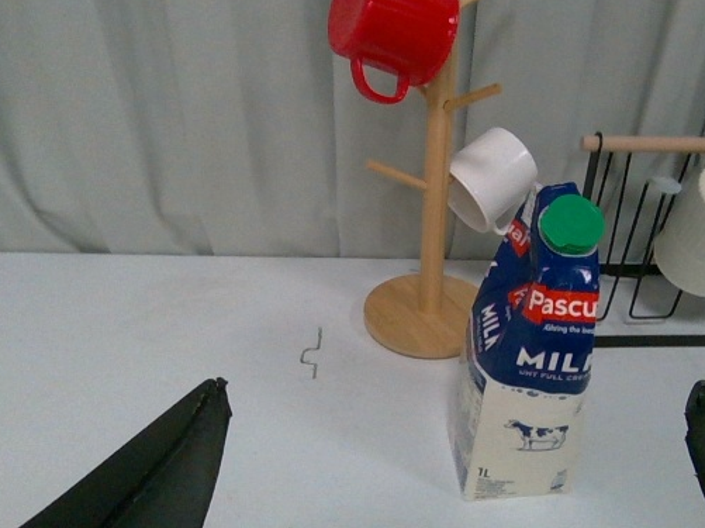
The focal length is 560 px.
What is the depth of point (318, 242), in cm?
62.4
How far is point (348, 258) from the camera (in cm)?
64.3
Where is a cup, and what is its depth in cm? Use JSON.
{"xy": [494, 172], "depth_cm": 46.6}
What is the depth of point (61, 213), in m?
0.60
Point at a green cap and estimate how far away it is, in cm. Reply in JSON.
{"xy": [572, 223], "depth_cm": 28.0}
